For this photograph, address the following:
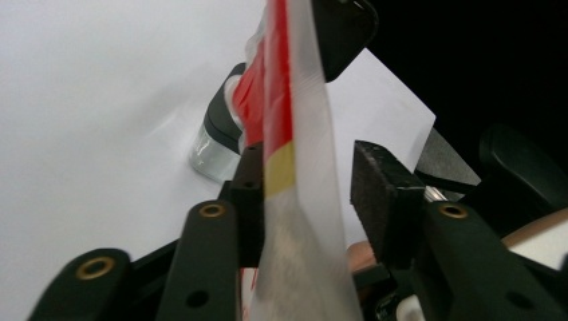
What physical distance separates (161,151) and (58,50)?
4.87 inches

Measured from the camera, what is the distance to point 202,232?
0.211 feet

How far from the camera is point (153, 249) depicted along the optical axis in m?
0.225

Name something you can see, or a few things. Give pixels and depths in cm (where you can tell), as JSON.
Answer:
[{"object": "jar", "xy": [212, 145], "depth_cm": 21.6}, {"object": "bag", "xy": [295, 133]}]

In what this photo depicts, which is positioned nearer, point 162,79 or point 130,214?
point 130,214

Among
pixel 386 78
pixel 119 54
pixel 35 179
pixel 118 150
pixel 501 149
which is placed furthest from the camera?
pixel 386 78

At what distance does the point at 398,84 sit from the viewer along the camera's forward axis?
0.448 m

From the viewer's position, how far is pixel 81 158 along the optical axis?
0.226m

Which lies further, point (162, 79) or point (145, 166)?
point (162, 79)

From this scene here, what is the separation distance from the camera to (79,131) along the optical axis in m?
0.233

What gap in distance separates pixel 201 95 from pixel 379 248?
257 millimetres

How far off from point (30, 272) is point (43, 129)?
105 millimetres

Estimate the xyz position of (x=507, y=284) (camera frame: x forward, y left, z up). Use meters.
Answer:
(0.051, -0.039, -0.022)

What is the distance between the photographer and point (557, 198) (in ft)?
1.105

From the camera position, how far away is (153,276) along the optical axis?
0.218ft

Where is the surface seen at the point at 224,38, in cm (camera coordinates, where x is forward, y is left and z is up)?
(33.8, 7.0, 14.3)

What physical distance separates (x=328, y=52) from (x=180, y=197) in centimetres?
16.9

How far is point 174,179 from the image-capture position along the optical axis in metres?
0.253
